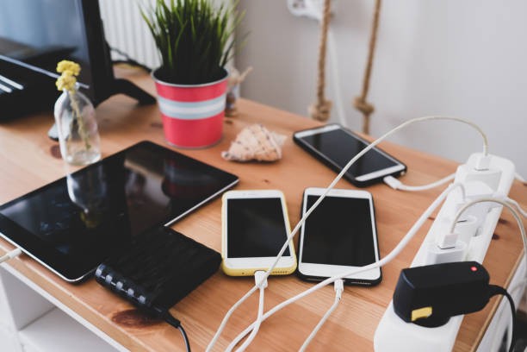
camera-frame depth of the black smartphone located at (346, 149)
88.3 cm
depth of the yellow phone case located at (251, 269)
67.8 cm
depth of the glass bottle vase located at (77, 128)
86.1 cm
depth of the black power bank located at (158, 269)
65.5 cm
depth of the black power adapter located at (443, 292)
56.6 cm
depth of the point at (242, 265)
68.2 cm
